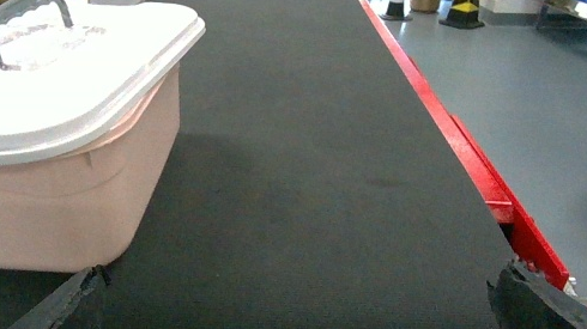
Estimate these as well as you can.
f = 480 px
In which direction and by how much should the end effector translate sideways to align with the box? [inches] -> Estimate: 7.0 inches left.
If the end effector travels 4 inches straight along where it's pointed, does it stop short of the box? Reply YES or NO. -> YES
